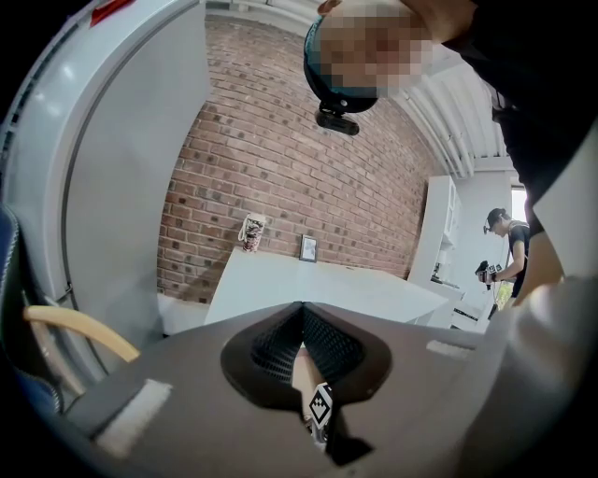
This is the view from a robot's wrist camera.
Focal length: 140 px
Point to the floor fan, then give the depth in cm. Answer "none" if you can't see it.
none
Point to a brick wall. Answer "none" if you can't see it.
(280, 159)
